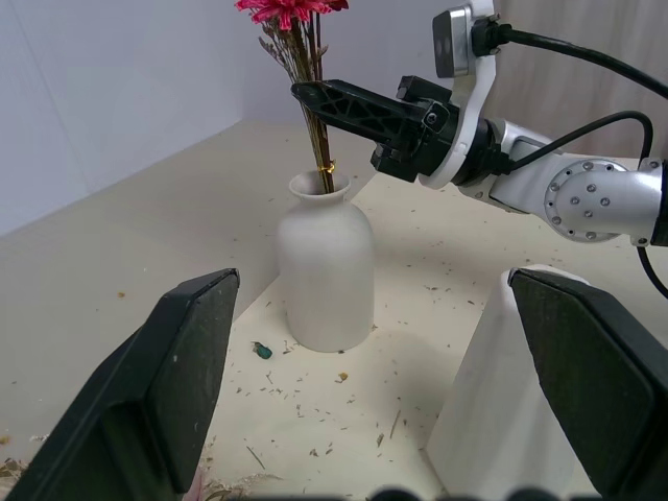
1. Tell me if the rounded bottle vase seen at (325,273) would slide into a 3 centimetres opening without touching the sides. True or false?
false
